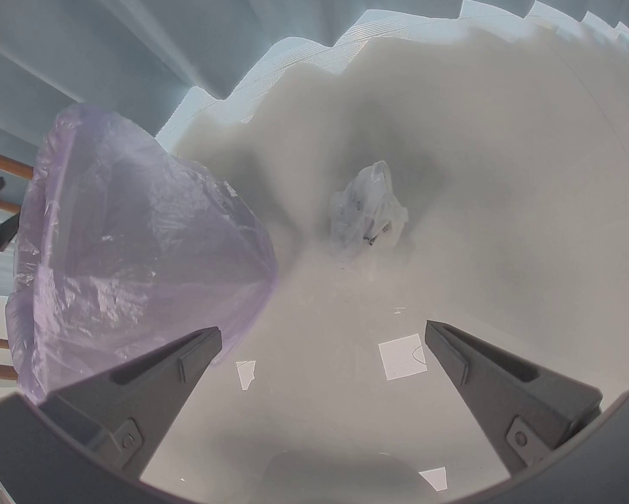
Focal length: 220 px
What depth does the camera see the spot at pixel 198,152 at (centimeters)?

37.9 cm

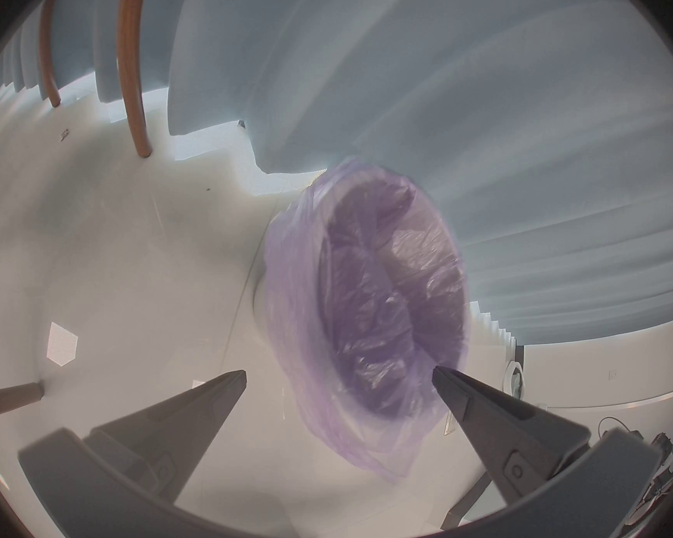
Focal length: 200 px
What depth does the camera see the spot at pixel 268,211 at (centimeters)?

35.7 cm

